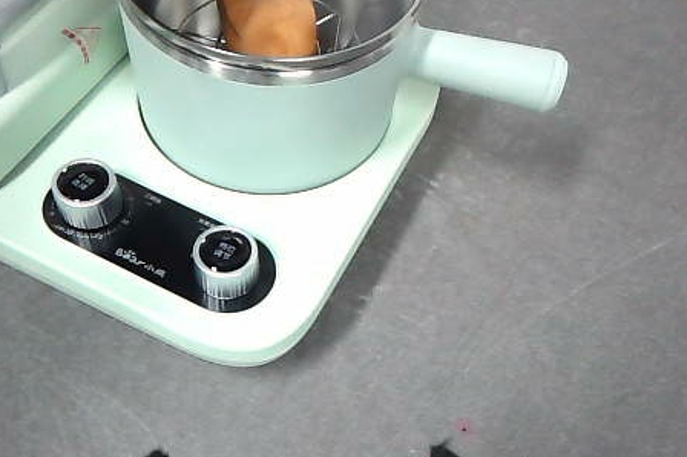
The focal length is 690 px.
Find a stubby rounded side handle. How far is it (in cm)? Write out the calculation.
Location: (519, 74)
Edges: (413, 54), (563, 84)
Apparent size = sqrt((563 - 413)**2 + (84 - 54)**2) = 153 px
Real size ~ 7.9 cm
Depth = focal length * real size / apparent size = 690 * 7.9 / 153 = 35.6 cm
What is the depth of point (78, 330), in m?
0.40
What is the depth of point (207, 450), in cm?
37.0
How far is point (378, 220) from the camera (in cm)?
45.3
